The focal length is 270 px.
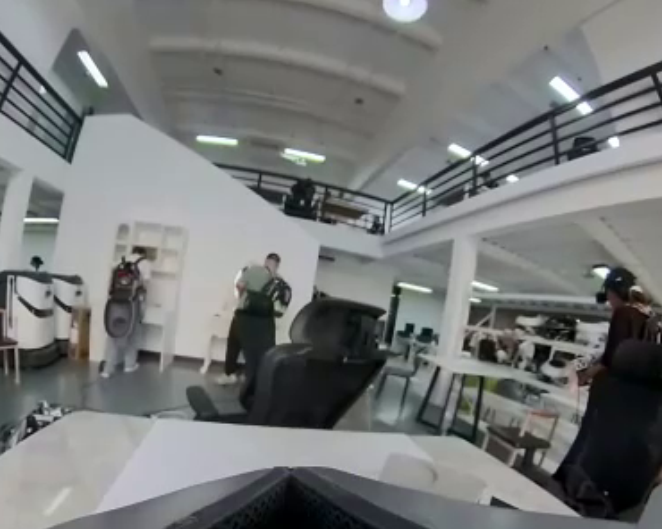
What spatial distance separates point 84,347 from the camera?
2415 millimetres

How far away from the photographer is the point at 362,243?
19.337ft

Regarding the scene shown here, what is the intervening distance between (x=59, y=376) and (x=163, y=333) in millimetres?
1312

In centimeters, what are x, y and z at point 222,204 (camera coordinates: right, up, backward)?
(-148.2, 89.3, -368.2)

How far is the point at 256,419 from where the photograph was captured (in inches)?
27.41

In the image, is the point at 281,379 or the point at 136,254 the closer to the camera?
the point at 281,379

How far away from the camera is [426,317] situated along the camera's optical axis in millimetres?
8504

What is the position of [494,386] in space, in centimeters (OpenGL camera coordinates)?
(238.1, -158.6, -335.7)

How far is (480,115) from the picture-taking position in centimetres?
567.9

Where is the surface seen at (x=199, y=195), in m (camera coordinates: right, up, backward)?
(-1.785, 1.035, -3.575)

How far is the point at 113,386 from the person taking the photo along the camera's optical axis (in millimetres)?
1865

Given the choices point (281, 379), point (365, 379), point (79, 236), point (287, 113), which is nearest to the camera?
point (281, 379)

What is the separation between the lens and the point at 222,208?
3675 millimetres

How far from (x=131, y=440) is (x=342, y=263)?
6355mm

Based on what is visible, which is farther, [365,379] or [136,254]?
[136,254]

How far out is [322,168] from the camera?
9.078 metres

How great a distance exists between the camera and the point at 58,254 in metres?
2.741

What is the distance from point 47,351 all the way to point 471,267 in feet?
17.494

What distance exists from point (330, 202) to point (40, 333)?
5.569 meters

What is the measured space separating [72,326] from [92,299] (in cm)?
53.7

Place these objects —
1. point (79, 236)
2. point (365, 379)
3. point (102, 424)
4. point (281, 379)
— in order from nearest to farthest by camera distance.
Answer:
point (102, 424), point (281, 379), point (365, 379), point (79, 236)

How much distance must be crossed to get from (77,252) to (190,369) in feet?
7.663

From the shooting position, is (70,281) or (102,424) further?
(70,281)
